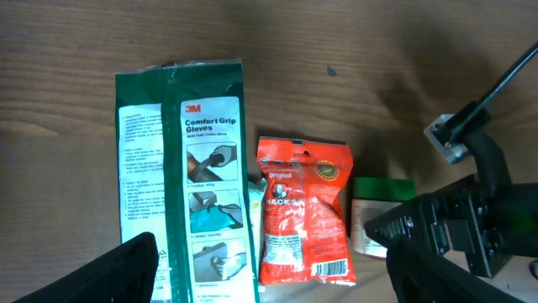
> With the green packet as reference, answer right or left: where is the red snack bag near (305, 167) in the image?
Options: left | right
right
> The green packet is the goal: which vertical direction on screen gets the red snack bag near (305, 167) there?
Options: down | up
up
